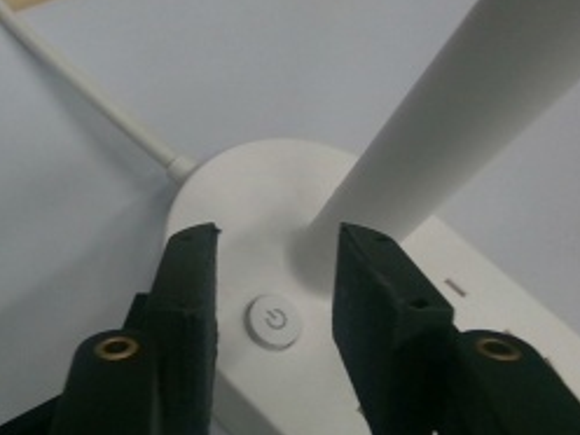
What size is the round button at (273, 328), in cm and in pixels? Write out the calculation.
True span ≈ 1.6 cm
Edges: (273, 295), (273, 349)
Span in the image = 349 − 295 = 54 px
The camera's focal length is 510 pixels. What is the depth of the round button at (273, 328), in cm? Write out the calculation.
Depth = focal length × true span / span in the image = 510 × 1.6 / 54 = 15.1 cm
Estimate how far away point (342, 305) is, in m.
0.100
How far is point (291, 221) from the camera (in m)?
0.164
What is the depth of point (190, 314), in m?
0.075
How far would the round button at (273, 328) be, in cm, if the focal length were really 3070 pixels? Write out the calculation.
Depth = focal length × true span / span in the image = 3070 × 1.6 / 54 = 91.0 cm
